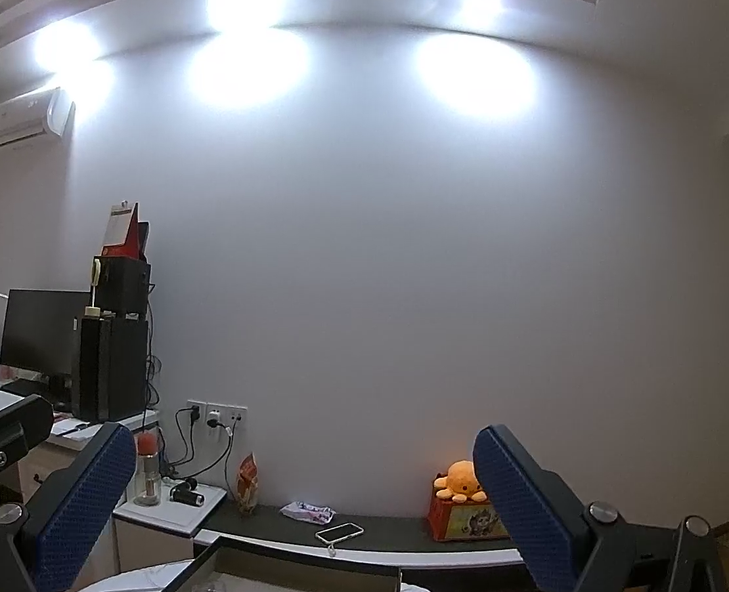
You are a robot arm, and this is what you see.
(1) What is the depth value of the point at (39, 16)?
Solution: 115.3 centimeters
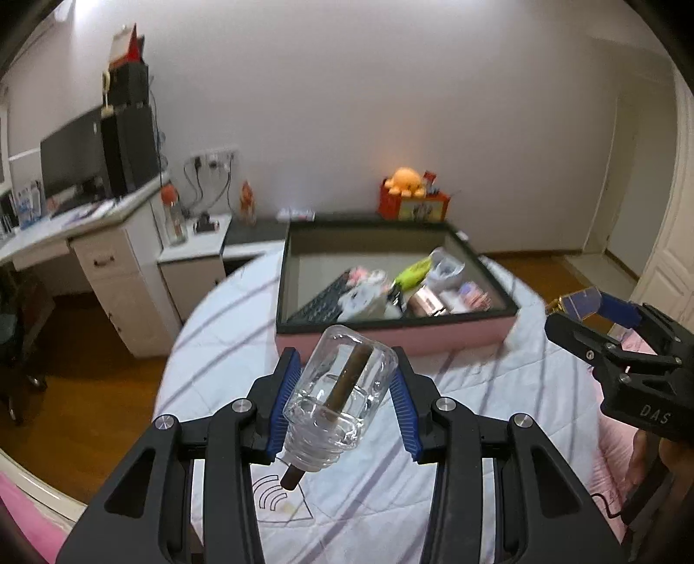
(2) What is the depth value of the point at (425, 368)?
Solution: 26.4 centimeters
